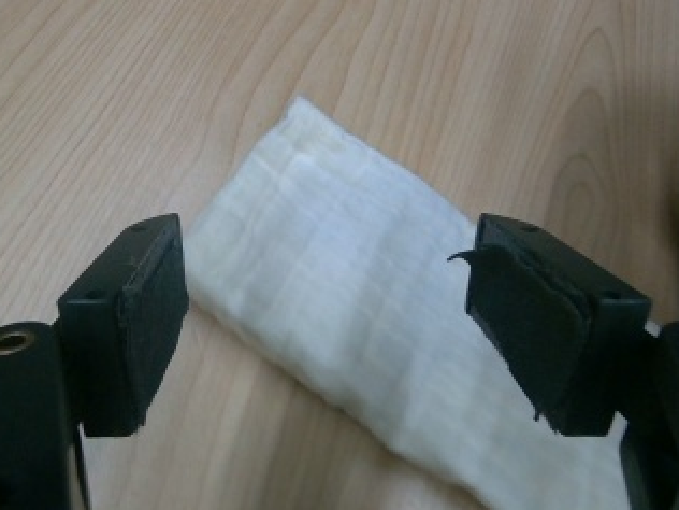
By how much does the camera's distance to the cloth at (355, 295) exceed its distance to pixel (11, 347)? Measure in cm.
9.1

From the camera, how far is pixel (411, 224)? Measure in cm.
16.8

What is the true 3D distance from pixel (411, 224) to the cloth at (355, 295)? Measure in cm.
3.4

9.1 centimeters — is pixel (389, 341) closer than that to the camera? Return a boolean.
False

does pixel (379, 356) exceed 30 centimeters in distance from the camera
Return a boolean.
False

